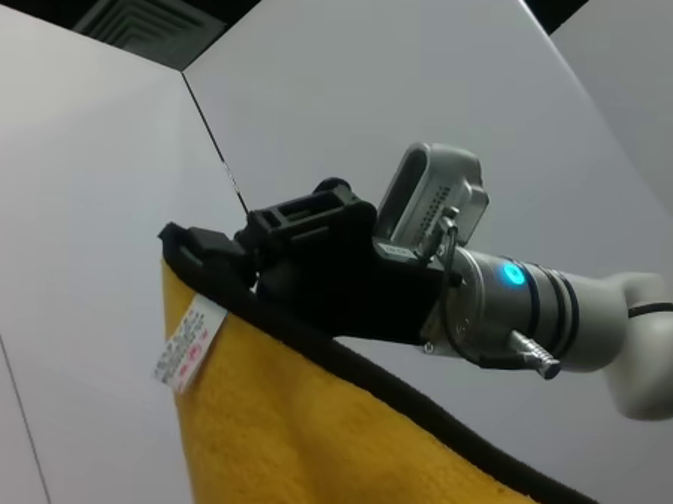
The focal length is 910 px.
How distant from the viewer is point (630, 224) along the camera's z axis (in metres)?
0.781

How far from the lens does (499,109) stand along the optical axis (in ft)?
2.837

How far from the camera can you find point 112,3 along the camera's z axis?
257.9cm

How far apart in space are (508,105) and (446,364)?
0.829 feet

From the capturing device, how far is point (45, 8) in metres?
2.550

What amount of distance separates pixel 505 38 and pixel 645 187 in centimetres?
20.6

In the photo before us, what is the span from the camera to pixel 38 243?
28.67 inches

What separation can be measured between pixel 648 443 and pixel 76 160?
22.09 inches

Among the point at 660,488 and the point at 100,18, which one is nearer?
the point at 660,488

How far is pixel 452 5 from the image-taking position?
91.5 cm

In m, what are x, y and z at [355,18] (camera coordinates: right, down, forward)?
(0.021, -0.252, 0.979)

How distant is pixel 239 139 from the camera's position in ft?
3.370

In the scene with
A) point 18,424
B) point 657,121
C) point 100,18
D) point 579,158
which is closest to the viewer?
point 18,424

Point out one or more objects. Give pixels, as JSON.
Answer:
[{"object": "small white tag", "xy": [190, 345]}]

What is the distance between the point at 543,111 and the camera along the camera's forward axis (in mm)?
841

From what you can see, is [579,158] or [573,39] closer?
[579,158]

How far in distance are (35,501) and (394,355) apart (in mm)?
421

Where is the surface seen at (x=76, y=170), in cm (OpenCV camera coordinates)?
(-23.7, -7.4, 82.4)
